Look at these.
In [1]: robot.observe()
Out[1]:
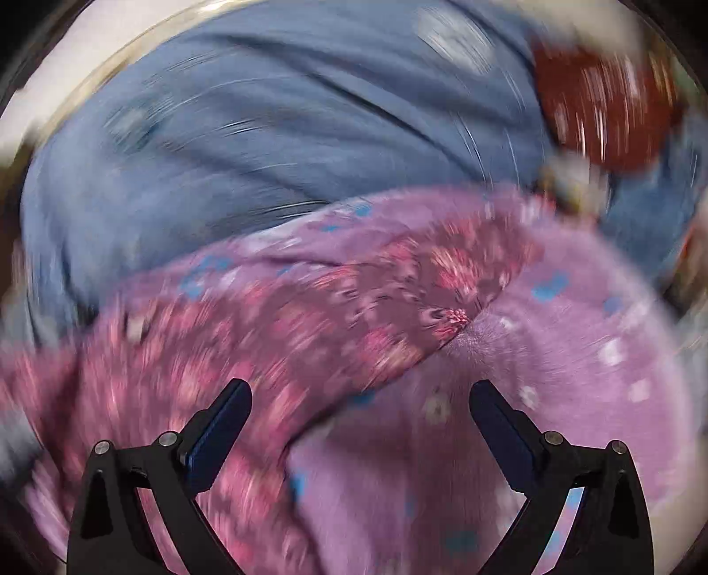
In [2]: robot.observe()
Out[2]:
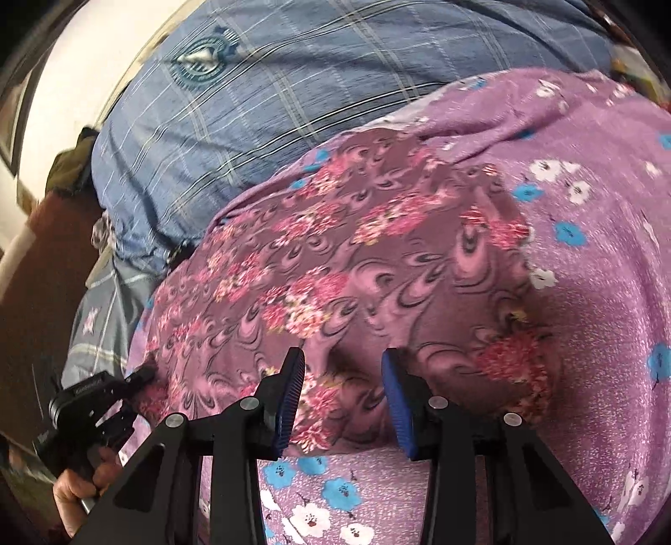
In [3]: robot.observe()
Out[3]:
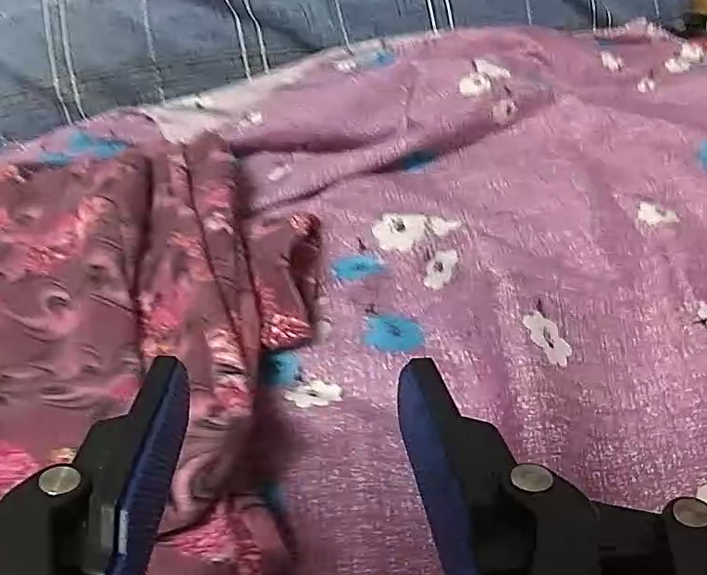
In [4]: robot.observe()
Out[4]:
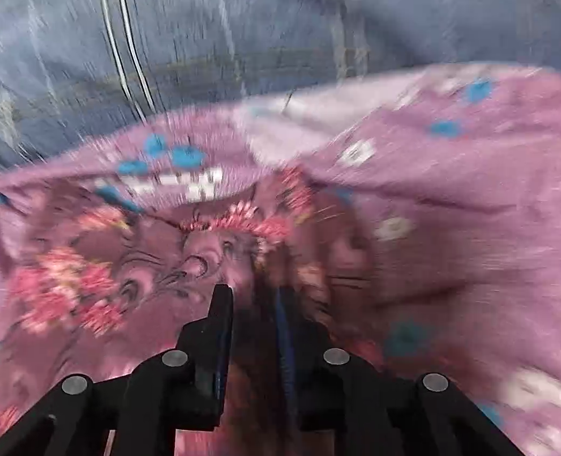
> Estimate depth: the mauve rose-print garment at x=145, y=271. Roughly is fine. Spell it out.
Sixteen centimetres.
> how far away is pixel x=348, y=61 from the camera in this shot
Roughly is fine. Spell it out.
Twenty centimetres.
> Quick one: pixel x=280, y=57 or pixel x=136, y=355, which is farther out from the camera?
Pixel x=280, y=57.
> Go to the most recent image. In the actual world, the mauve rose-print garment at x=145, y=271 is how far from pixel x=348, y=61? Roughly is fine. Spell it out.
Eighteen centimetres.
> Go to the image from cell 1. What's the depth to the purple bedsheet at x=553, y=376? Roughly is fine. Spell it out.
Eighteen centimetres.
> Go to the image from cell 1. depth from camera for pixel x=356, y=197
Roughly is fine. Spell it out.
Thirty-six centimetres.
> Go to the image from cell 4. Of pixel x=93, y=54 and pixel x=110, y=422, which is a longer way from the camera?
Pixel x=93, y=54.
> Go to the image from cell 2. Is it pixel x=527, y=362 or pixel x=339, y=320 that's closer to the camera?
Pixel x=527, y=362.
